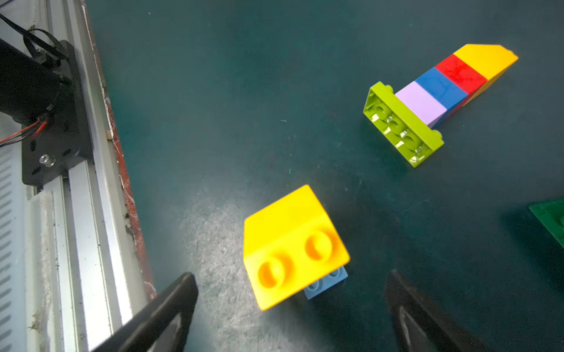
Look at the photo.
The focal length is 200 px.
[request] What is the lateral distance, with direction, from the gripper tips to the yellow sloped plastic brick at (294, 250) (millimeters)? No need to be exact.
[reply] right: 3 millimetres
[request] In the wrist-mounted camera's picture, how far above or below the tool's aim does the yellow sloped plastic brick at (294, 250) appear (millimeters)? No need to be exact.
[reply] up: 22 millimetres
